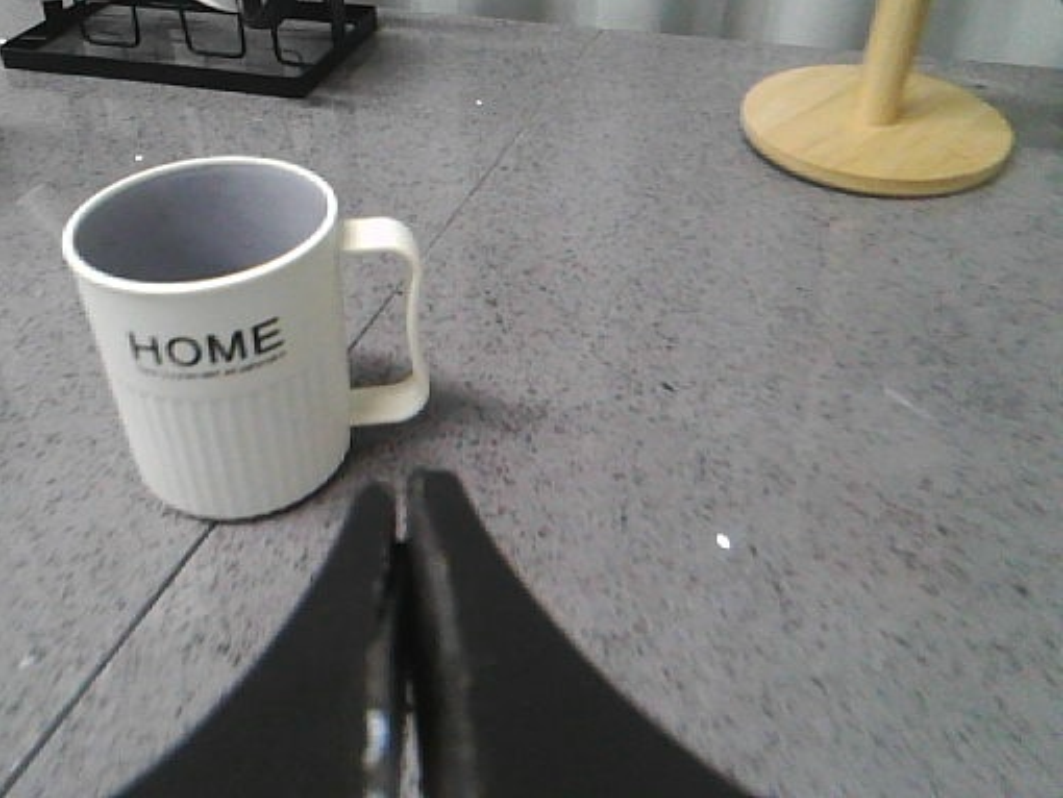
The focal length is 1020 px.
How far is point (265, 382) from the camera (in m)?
0.304
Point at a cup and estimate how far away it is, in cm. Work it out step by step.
Pixel: (203, 261)
Opposite edges: (209, 160), (320, 485)
Size in pixels = √((320 - 209)² + (485 - 160)²) = 343 px
Actual size ≈ 11.3 cm
Depth = focal length · actual size / size in pixels = 1020 · 11.3 / 343 = 33.6 cm
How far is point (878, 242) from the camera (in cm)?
45.8
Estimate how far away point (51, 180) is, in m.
0.549
